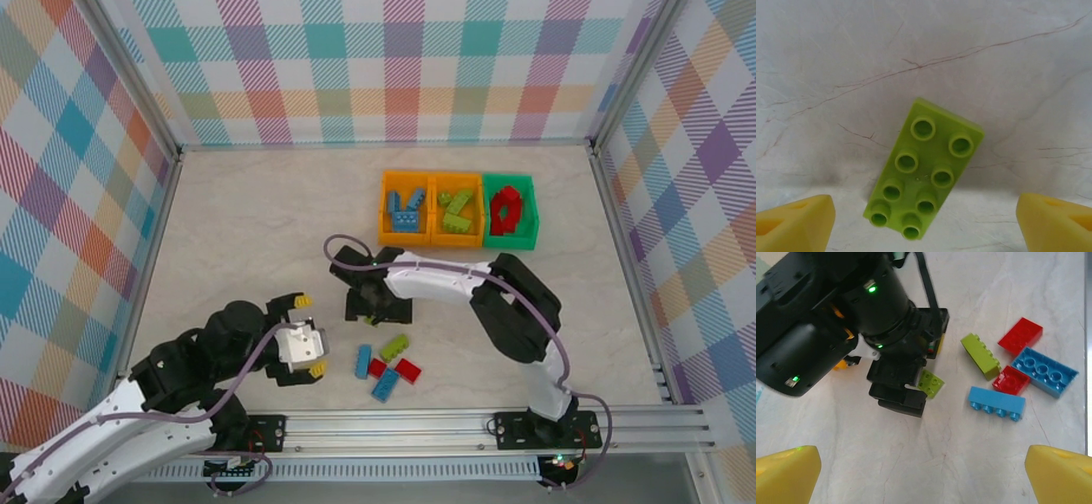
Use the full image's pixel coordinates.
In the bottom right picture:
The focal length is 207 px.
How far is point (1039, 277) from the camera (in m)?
0.30
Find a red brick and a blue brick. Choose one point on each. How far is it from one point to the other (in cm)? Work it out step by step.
Red brick: at (1020, 336), depth ~ 26.5 cm
Blue brick: at (1045, 370), depth ~ 24.3 cm
Offset across the image ~ 4.9 cm
Depth offset = 26.5 - 24.3 = 2.2 cm
Total distance = sqrt(offset across the image**2 + depth offset**2) = sqrt(4.9**2 + 2.2**2) = 5.4 cm
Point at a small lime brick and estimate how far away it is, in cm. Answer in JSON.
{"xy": [931, 382], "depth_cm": 31.5}
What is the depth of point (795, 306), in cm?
12.6
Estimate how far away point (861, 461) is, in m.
0.33
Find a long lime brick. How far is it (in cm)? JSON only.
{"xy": [980, 355], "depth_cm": 27.0}
